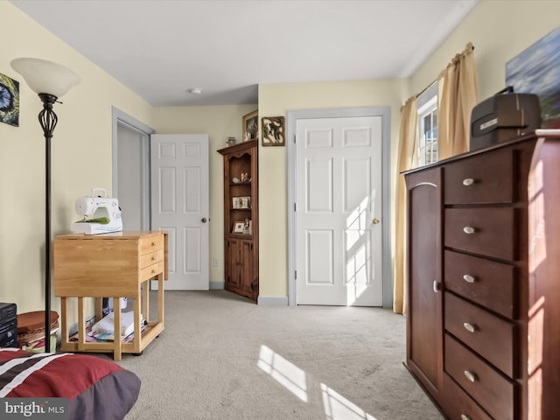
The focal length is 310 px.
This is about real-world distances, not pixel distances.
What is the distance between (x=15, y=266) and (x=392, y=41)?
132 inches

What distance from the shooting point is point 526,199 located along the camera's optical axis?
39.9 inches

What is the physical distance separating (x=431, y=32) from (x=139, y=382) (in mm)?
2991

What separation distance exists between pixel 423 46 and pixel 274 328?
283cm

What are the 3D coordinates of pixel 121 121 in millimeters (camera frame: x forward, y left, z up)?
(3441, 1779, 995)

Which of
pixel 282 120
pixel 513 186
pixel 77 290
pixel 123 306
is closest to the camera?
pixel 513 186

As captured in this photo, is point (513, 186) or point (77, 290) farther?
point (77, 290)

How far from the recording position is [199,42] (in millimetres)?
2570

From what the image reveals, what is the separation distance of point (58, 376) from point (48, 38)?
270 cm

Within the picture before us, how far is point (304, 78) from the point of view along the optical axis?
131 inches

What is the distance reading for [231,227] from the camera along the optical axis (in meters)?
4.21

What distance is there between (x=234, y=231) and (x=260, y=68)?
2031 mm

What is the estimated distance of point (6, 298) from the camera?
2051 mm

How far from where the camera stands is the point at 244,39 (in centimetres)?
254

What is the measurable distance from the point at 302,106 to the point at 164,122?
2.01 metres

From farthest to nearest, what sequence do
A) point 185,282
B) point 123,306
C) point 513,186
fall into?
1. point 185,282
2. point 123,306
3. point 513,186

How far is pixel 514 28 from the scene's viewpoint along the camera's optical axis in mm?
1759

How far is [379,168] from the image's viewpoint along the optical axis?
3393mm

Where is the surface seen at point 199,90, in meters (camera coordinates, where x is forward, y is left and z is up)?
(3.64, 0.96, 1.41)

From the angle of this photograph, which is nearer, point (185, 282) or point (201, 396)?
point (201, 396)

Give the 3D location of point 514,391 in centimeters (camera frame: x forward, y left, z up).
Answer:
(106, -80, -62)

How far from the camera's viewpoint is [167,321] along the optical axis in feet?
9.70

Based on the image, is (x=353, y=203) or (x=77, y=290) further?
(x=353, y=203)
